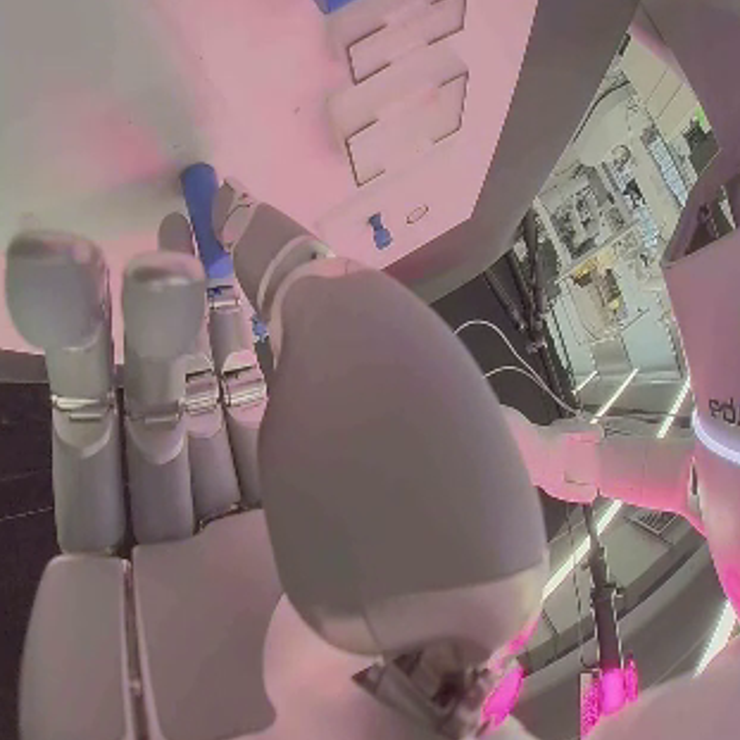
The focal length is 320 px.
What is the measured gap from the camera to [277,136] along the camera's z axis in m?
0.129

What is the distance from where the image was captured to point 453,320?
31.54 inches

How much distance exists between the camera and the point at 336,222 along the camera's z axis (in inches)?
8.61

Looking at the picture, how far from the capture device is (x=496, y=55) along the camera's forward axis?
0.147m

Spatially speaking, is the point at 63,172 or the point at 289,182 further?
the point at 289,182

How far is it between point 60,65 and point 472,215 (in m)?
0.391

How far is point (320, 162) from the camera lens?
0.525 ft

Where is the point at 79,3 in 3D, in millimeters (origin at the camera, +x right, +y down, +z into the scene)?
(-76, -81, 38)

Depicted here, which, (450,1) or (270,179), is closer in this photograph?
(450,1)

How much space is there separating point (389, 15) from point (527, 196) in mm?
398

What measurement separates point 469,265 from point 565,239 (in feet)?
10.523

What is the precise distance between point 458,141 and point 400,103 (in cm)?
10.1

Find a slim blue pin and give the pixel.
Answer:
(208, 220)

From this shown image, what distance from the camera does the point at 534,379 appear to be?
2.589 feet

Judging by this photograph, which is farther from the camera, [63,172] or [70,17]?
[63,172]

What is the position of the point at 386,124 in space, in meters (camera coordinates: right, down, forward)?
(0.011, -0.091, 0.133)

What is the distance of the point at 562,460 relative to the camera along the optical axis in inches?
19.55

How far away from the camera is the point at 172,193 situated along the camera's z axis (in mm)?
120
